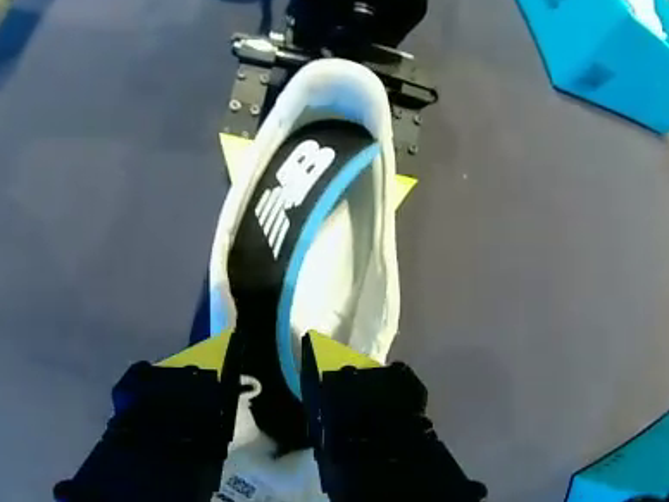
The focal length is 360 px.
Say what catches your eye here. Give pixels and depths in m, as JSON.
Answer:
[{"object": "black insole", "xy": [283, 197], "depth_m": 0.135}]

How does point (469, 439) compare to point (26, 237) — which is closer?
point (26, 237)

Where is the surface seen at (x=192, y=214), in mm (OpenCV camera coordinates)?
(-95, -23, 230)

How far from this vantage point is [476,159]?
0.934 feet

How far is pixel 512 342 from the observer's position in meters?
0.26

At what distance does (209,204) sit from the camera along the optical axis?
23.4 centimetres

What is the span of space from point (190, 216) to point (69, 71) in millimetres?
185

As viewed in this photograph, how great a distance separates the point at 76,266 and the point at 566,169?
0.44 metres

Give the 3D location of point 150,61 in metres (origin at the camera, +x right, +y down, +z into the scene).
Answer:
(-0.149, -0.156, 0.243)

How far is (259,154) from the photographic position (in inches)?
5.70

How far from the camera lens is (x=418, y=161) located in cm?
27.2

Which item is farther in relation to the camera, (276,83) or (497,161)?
(497,161)

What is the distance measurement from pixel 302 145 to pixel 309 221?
47 millimetres

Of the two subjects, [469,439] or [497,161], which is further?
[497,161]

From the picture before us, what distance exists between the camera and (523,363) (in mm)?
261

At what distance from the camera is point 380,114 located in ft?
0.49

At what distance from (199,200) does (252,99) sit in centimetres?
8.1

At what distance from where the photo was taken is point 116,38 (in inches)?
9.43
